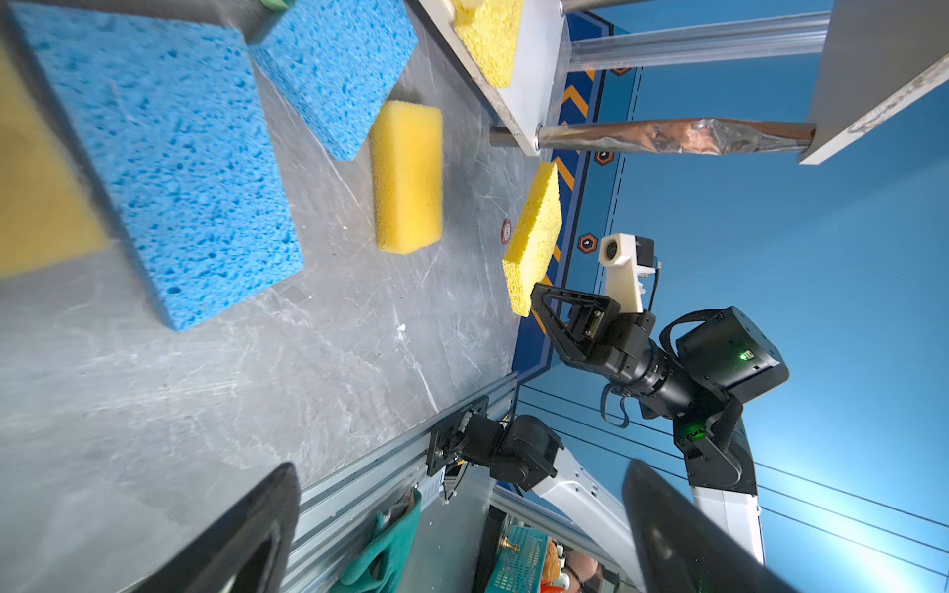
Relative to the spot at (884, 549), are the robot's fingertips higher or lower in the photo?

The robot's fingertips are higher in the photo.

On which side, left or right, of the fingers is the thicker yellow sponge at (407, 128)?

The answer is left.

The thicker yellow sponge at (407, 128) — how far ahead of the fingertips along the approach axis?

22.6 centimetres forward.

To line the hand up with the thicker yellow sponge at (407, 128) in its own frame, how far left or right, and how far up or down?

Move 4.0 centimetres left and 7.7 centimetres up.

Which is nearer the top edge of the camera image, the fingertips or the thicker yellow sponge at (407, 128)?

The thicker yellow sponge at (407, 128) is closer to the top edge than the fingertips.

